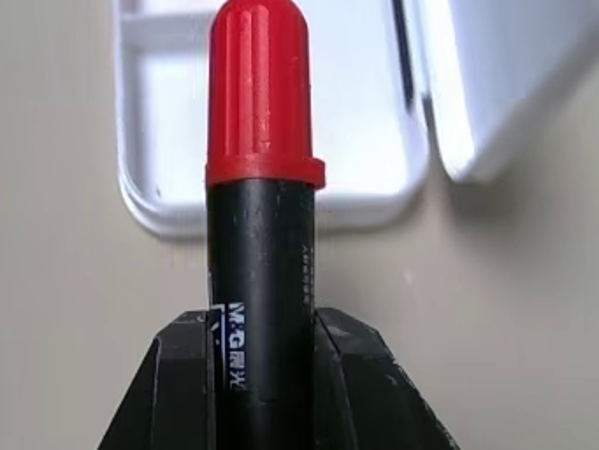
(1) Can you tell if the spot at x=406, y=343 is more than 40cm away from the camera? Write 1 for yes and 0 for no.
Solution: 0
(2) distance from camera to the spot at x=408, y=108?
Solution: Close to 20.9cm.
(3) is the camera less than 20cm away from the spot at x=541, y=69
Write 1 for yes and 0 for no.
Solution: 1
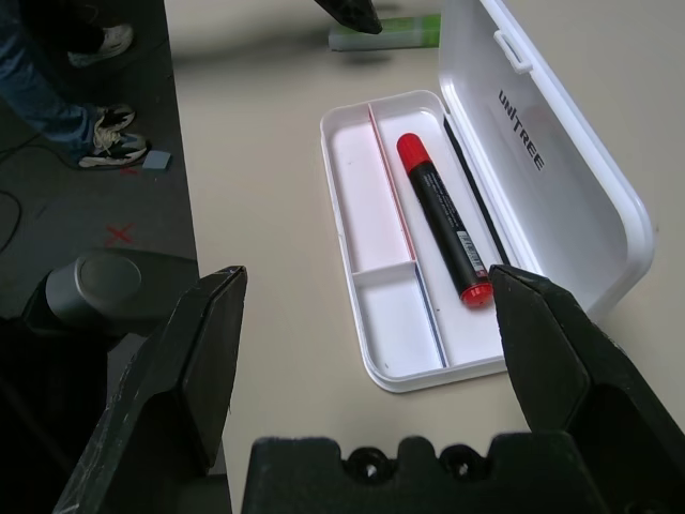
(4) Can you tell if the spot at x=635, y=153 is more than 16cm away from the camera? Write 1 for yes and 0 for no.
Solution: 1
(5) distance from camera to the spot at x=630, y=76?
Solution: Close to 29.4cm.
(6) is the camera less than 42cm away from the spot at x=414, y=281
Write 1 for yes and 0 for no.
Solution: 1
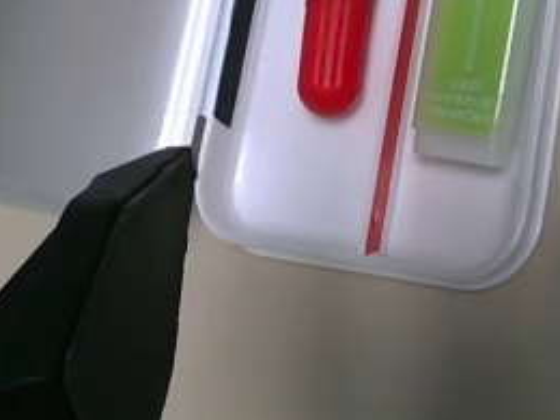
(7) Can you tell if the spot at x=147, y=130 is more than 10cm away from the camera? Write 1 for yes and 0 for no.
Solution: 1
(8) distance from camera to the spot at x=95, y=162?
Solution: Close to 19.6cm.
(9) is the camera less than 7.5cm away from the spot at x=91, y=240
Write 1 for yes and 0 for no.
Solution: 0
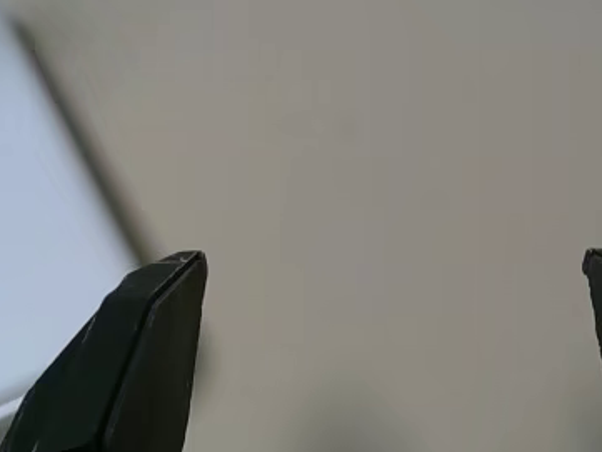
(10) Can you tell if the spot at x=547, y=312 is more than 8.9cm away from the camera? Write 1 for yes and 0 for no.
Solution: 1
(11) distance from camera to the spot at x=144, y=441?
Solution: Close to 9.2cm.
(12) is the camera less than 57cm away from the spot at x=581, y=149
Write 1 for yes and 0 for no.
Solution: 1
